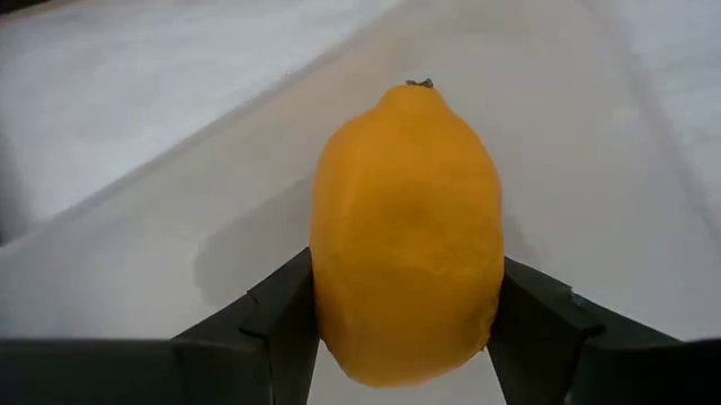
Q: Tell me if the yellow rounded fruit at (407, 232) would slide into a 4.1 inches opening without touching the sides. Yes or no?
A: yes
Q: Range to the yellow rounded fruit at (407, 232), in inches?
A: Depth: 3 inches.
Q: how long the yellow rounded fruit at (407, 232) is, in inches?
A: Maybe 3 inches.
